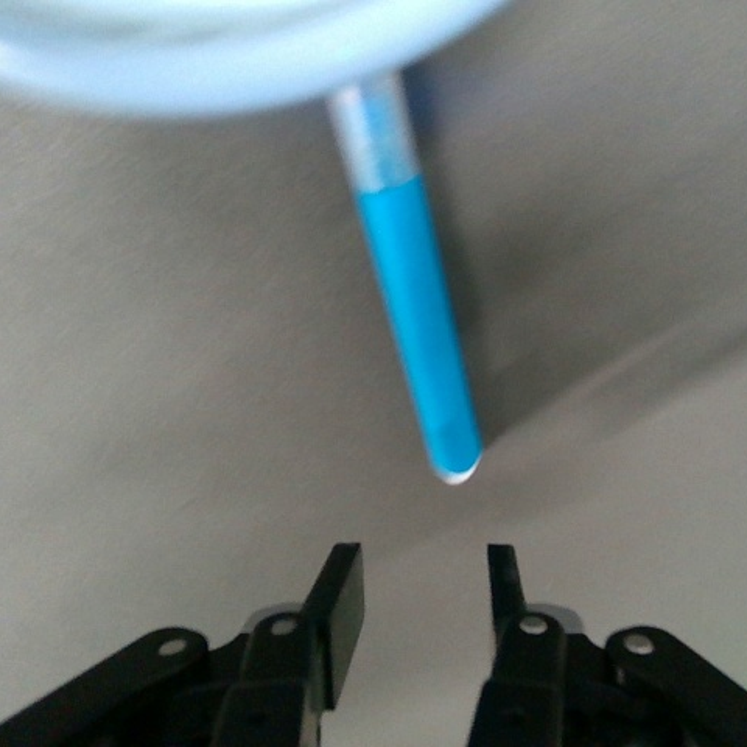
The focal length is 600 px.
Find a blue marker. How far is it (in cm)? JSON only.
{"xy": [371, 117], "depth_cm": 13.6}
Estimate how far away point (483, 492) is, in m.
0.219
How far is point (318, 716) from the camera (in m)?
0.111
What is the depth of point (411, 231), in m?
0.149
